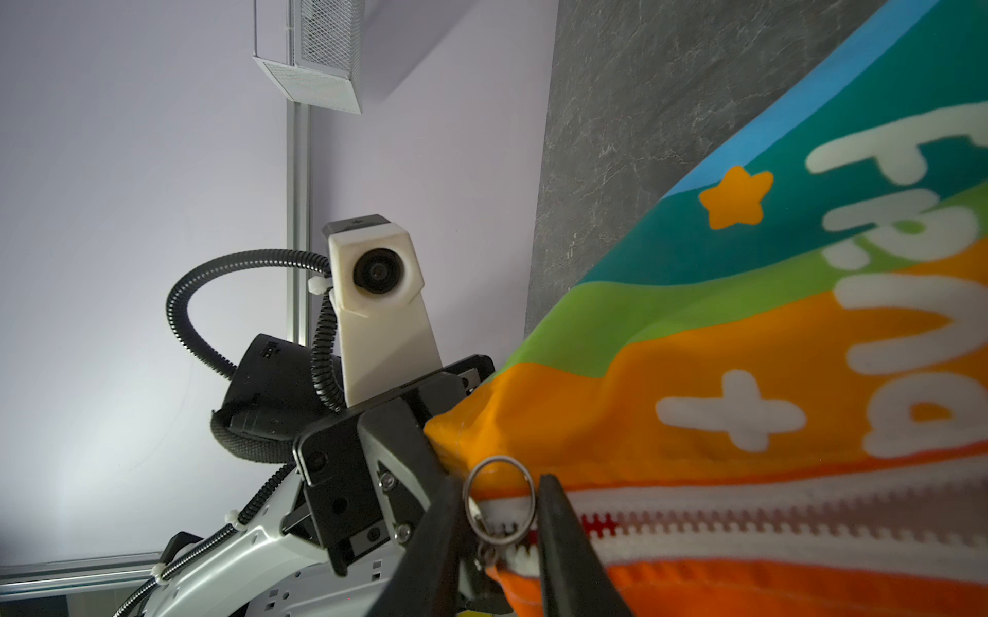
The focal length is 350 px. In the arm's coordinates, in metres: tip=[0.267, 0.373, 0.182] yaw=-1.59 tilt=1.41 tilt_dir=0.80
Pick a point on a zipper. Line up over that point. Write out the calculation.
Zipper: at (747, 521)
Spot straight below the gripper: (503, 494)
Gap right in the picture ≈ 0.015 m
Gap up in the picture ≈ -0.007 m
Picture right, in the arm's axes = (cos(yaw), sin(yaw)) = (cos(-1.59), sin(-1.59)) = (-0.019, -1.000)
Picture up, in the arm's axes = (-sin(yaw), cos(yaw)) = (1.000, -0.019)
Move = gap right * picture right + gap up * picture up = 0.015 * (-0.019, -1.000) + (-0.007) * (1.000, -0.019) = (-0.007, -0.015) m
Target = tip + move = (0.267, 0.373) + (-0.007, -0.015) = (0.260, 0.358) m
Distance to move = sqrt((-0.007)^2 + (-0.015)^2) = 0.017 m
Lined up already (within 0.02 m)? 0.017 < 0.02, so yes
